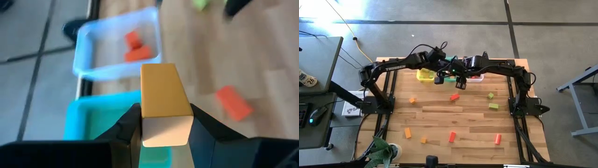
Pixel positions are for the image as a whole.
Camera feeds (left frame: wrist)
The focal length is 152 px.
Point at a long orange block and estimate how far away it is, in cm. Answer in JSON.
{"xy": [163, 90], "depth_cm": 10.2}
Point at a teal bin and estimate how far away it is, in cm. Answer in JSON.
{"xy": [101, 118], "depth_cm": 32.8}
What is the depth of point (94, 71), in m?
0.303
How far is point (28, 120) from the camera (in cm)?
145.3
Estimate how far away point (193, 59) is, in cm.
32.6
